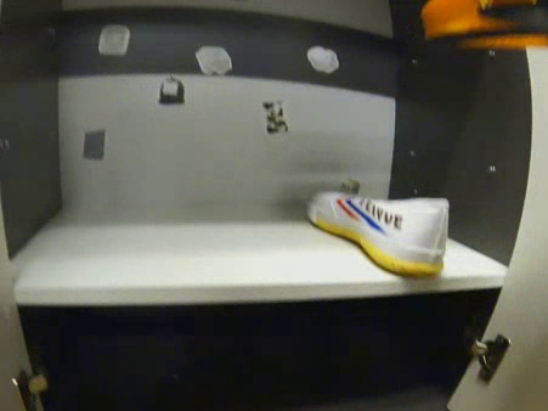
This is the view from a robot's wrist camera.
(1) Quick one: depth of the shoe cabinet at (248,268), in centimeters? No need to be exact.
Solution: 29 centimeters
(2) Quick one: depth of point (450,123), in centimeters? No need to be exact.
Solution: 44 centimeters
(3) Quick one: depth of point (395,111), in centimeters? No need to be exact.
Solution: 54 centimeters
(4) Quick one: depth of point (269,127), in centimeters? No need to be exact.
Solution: 50 centimeters
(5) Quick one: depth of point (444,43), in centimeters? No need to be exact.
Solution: 43 centimeters
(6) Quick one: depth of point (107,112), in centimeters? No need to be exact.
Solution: 44 centimeters
